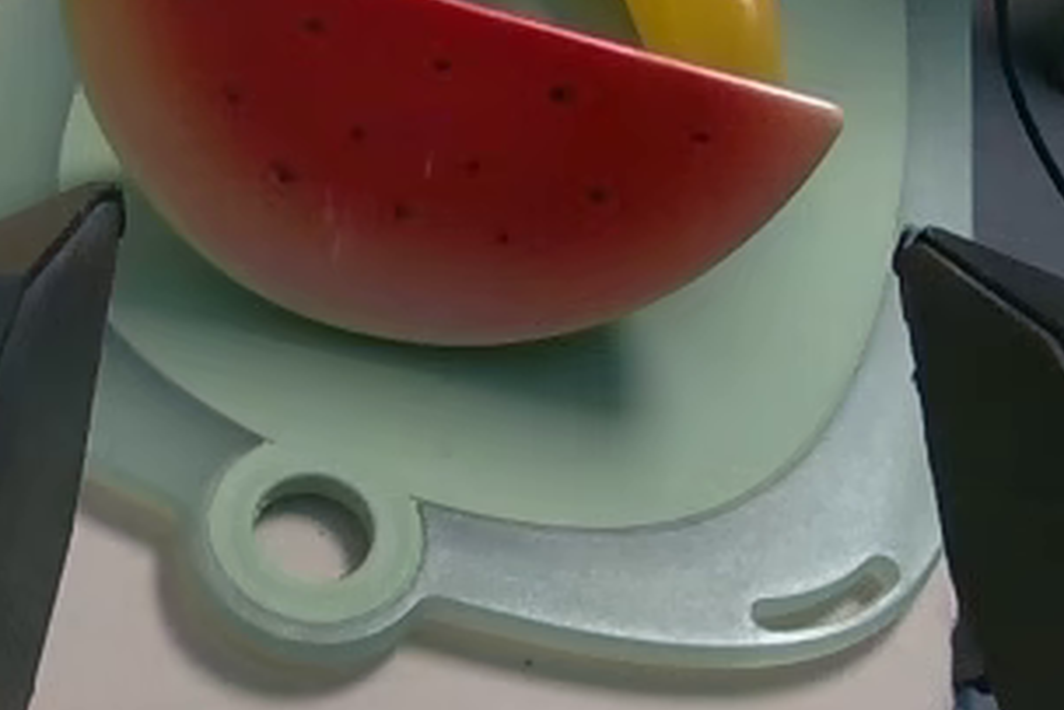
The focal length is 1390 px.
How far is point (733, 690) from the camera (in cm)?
20.5
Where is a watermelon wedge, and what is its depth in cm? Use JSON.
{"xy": [414, 162], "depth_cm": 21.8}
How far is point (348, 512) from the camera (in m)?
0.215
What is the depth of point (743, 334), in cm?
25.4
